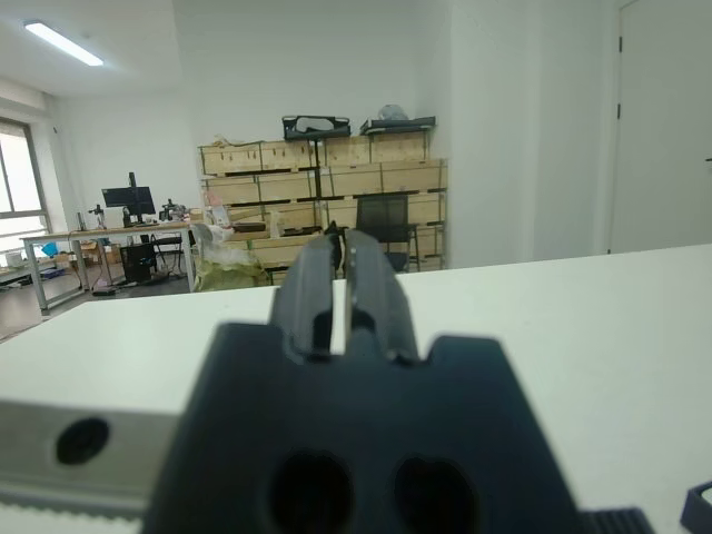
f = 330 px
Which is at a greater distance from the camera, the surface at (160, 99) or the surface at (243, 194)?
The surface at (160, 99).
Need depth of the surface at (355, 220) from the camera. Measure in cm.
Roughly 263 cm.
What's the distance between the surface at (270, 191) and the surface at (317, 90) in cm?
Roughly 111 cm.
I'm trying to figure out how much farther back the surface at (317, 90) is than the surface at (582, 156). Any idea in cm?
Roughly 69 cm.
What's the front-to-back distance from the surface at (656, 167) to the surface at (270, 191), relative to the camera in cm?
Roughly 80 cm.
How far is the surface at (355, 220) from the surface at (582, 156) in cm?
Roughly 172 cm.
